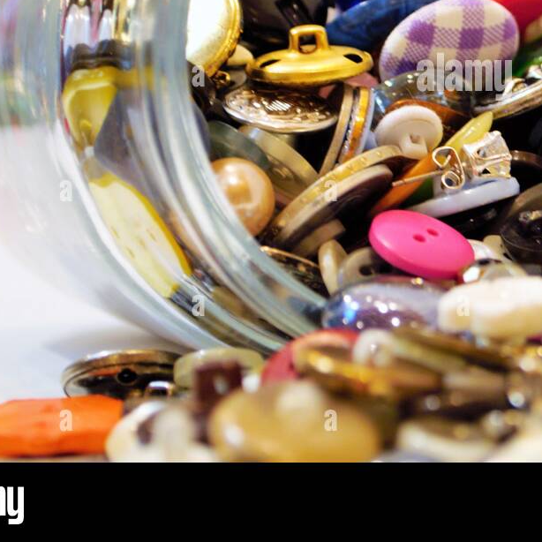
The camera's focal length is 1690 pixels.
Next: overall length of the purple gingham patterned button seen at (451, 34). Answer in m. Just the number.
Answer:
0.022
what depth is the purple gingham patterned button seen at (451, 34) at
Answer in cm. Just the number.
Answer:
26.3
